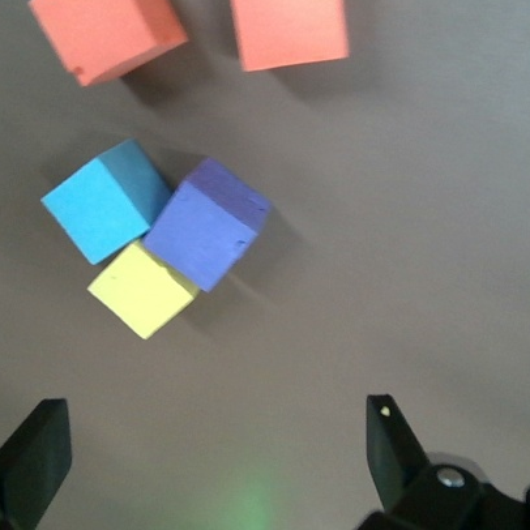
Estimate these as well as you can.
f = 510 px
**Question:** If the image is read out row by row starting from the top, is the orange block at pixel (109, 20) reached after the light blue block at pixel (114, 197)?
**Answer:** no

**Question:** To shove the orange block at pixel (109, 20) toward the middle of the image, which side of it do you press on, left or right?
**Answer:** left

